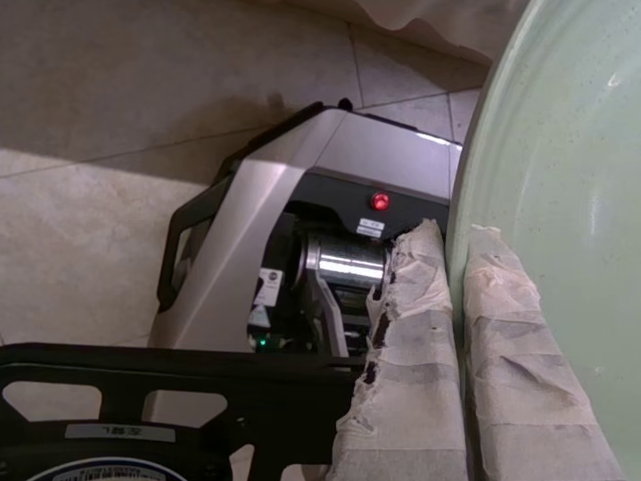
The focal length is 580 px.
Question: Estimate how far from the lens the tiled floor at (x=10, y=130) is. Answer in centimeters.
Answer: 98.8 cm

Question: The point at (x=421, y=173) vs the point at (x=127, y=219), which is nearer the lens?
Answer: the point at (x=421, y=173)

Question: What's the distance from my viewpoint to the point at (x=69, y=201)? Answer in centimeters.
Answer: 103.1 cm

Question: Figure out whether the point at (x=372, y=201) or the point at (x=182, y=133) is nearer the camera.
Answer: the point at (x=372, y=201)

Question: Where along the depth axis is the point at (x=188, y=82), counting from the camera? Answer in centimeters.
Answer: 103.0 cm

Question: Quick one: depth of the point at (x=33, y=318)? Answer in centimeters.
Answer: 105.7 cm

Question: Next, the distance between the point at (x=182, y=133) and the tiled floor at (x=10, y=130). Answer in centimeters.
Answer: 25.3 cm

